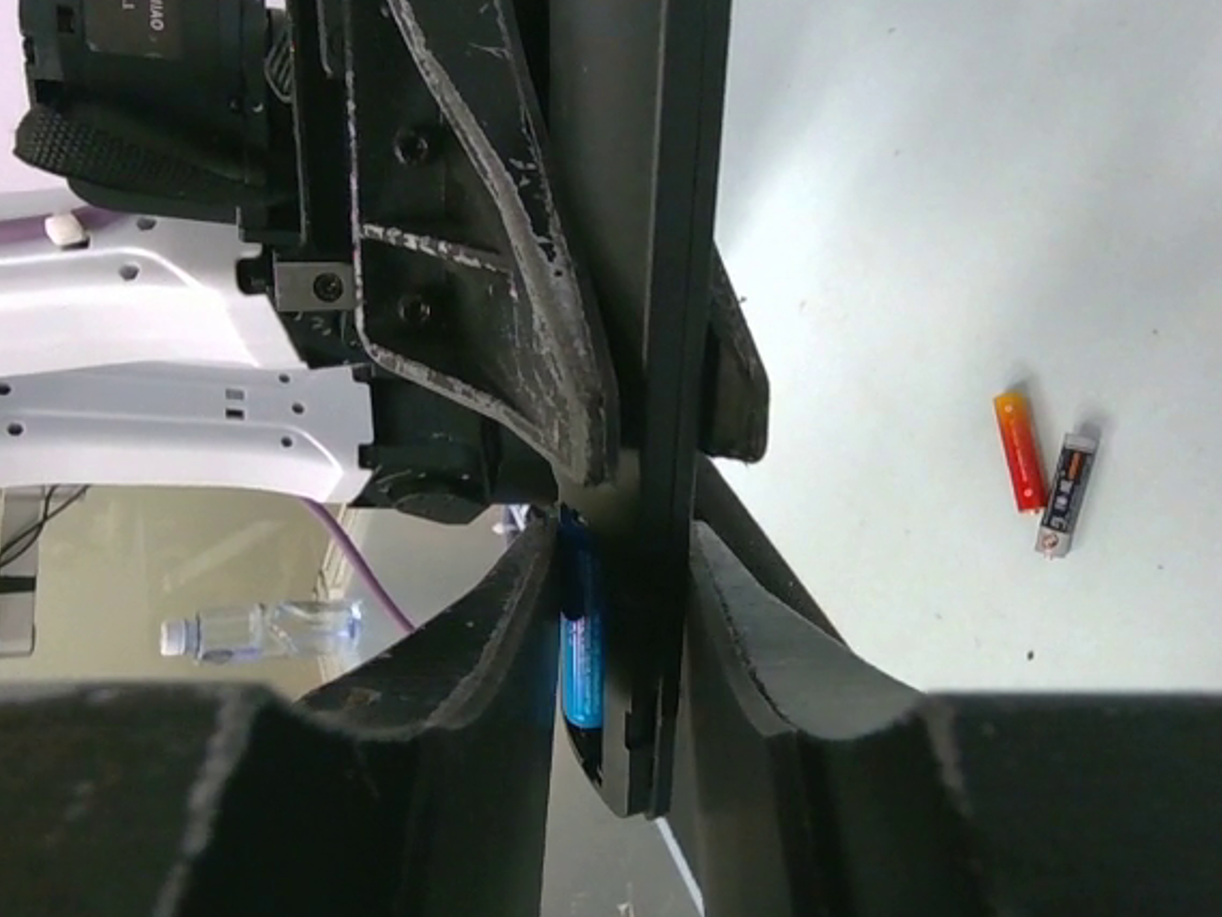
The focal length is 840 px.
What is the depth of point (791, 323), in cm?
40.2
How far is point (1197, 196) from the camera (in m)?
0.26
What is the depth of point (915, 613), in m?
0.34
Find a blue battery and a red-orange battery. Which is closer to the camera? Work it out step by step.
Blue battery: at (583, 604), depth ≈ 13.3 cm
Red-orange battery: at (1012, 409), depth ≈ 29.8 cm
Compare the depths: 13.3 < 29.8
Closer: blue battery
